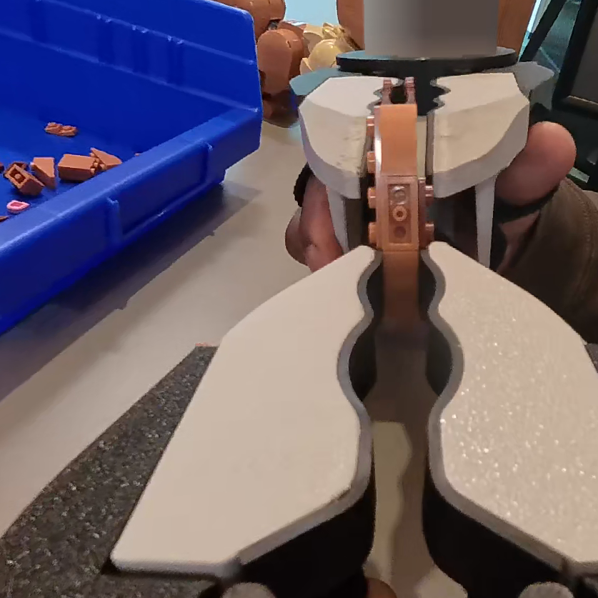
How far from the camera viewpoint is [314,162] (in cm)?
15.2

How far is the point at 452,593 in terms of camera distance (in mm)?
179

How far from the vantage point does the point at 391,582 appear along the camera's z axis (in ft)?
0.596

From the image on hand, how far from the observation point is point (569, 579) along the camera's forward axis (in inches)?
2.29

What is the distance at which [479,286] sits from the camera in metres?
0.105

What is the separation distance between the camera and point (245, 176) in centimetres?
39.9

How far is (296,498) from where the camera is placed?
0.236ft
